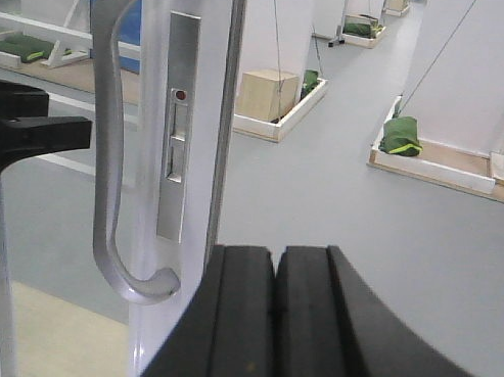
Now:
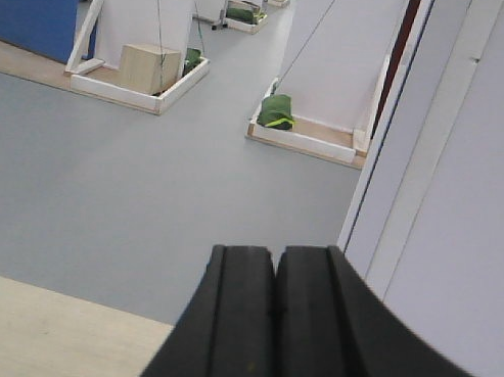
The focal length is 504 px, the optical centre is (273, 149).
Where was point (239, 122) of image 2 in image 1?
[360, 147]
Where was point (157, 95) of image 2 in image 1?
[276, 122]
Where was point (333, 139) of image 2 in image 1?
[467, 165]
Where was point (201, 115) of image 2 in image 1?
[320, 141]
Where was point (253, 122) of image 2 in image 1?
[375, 148]
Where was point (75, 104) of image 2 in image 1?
hidden
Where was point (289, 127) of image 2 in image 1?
[416, 153]
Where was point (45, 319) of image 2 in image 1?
out of view
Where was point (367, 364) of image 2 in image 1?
on the gripper
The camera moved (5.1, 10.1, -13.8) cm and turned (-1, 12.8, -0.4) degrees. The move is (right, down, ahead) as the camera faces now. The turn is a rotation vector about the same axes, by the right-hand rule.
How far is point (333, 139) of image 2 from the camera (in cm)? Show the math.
In image 1: (467, 165)
Lens distortion: small
Corrected for the turn = (467, 165) rotated by (1, -12.8, 0.4) degrees = (346, 156)
Disparity in y = 156 − 139 = 17 px
Pixels from centre = 156 − 149 = 7 px
Depth = (focal length × move down − pixels from centre × move ahead) / disparity = (504 × 10.1 − 7 × (-13.8)) / 17 = (5090.4 − (-96.6)) / 17 = 5187 / 17 = 305.1 cm
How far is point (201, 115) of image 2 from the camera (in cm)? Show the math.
In image 1: (320, 141)
Lens distortion: small
Corrected for the turn = (320, 141) rotated by (1, -12.8, 0.4) degrees = (207, 132)
Disparity in y = 132 − 115 = 17 px
Pixels from centre = 132 − 149 = -17 px
Depth = (focal length × move down − pixels from centre × move ahead) / disparity = (504 × 10.1 − (-17) × (-13.8)) / 17 = (5090.4 − 234.6) / 17 = 4855.8 / 17 = 285.6 cm
